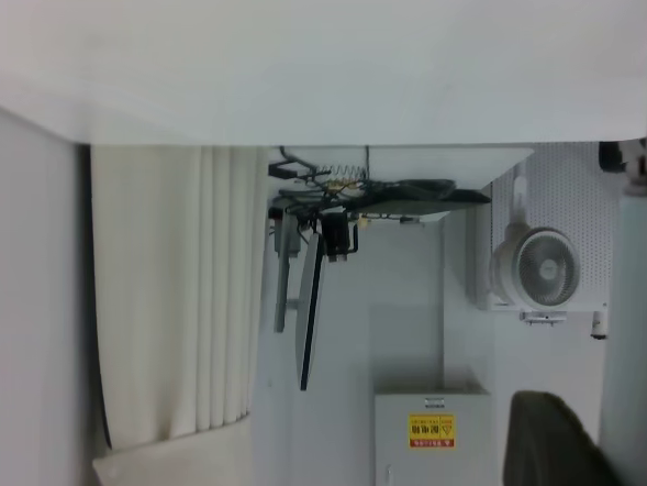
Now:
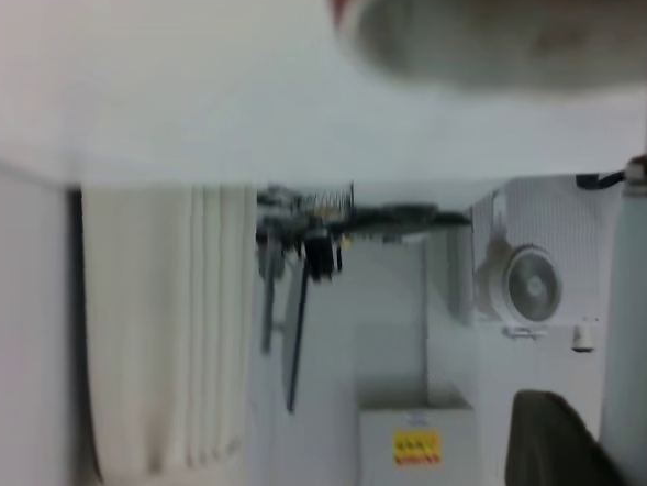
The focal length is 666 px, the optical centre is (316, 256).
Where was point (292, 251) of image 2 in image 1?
[308, 227]
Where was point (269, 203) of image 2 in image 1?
[284, 177]
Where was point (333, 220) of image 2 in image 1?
[349, 195]
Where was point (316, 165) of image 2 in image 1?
[328, 122]
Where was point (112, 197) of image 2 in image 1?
[122, 159]
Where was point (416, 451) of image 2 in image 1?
[432, 435]
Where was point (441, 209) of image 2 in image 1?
[458, 186]
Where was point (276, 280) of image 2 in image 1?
[291, 257]
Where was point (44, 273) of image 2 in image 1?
[52, 233]
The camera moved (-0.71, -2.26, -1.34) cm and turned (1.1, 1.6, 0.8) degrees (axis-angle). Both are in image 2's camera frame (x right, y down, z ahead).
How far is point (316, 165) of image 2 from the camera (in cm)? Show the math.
Same point in image 1: (328, 122)
Lens distortion: small
Without the rotation = (328, 122) rotated by (-1.1, -1.6, -0.8) degrees = (308, 135)
Disparity in y = 135 - 165 = -30 px
Pixels from centre = 135 - 256 = -121 px
Depth = (focal length × move down - pixels from centre × move ahead) / disparity = (666 × (-2.26) - (-121) × (-1.34)) / (-30) = (-1505.16 - 162.14) / (-30) = -1667.3 / (-30) = 55.6 cm
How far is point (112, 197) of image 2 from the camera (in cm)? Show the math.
Same point in image 1: (122, 159)
Lens distortion: small
Without the rotation = (122, 159) rotated by (-1.1, -1.6, -0.8) degrees = (101, 174)
Disparity in y = 174 - 197 = -23 px
Pixels from centre = 174 - 256 = -82 px
Depth = (focal length × move down - pixels from centre × move ahead) / disparity = (666 × (-2.26) - (-82) × (-1.34)) / (-23) = (-1505.16 - 109.88) / (-23) = -1615.04 / (-23) = 70.2 cm
